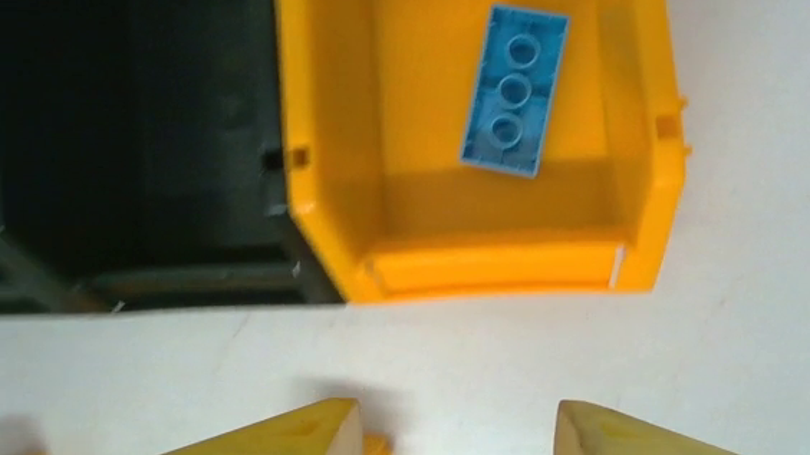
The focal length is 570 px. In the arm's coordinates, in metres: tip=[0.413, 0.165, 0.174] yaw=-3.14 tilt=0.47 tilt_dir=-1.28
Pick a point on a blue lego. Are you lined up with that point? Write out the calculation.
Blue lego: at (514, 89)
Spot straight below the gripper: (508, 296)
Offset right in the picture ≈ 0.003 m
Offset up in the picture ≈ 0.086 m
Picture right, in the arm's axes = (cos(yaw), sin(yaw)) = (cos(-3.14), sin(-3.14)) = (-1.000, -0.002)
Picture up, in the arm's axes = (-sin(yaw), cos(yaw)) = (0.002, -1.000)
Move = offset right × picture right + offset up × picture up = 0.003 × (-1.000, -0.002) + 0.086 × (0.002, -1.000) = (-0.003, -0.086) m
New position = tip + move = (0.413, 0.165) + (-0.003, -0.086) = (0.410, 0.079) m
Length of the move = √((-0.003)² + (-0.086)²) = 0.086 m
Lined up (within 0.02 m)? 0.086 ≥ 0.02, so no
